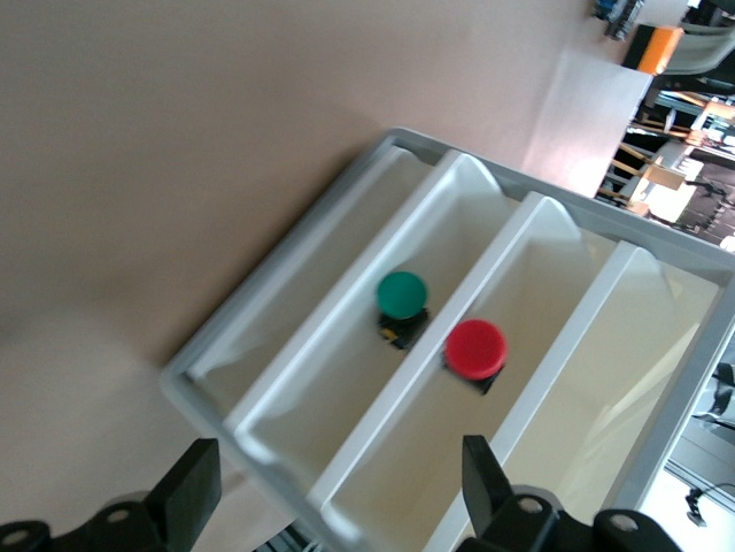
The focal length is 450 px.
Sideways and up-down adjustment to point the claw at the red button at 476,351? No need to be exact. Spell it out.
eight centimetres to the right and one centimetre up
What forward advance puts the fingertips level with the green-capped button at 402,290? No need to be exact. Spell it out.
seventeen centimetres
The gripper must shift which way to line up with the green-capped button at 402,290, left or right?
right
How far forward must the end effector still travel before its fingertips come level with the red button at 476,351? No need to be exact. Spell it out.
twelve centimetres
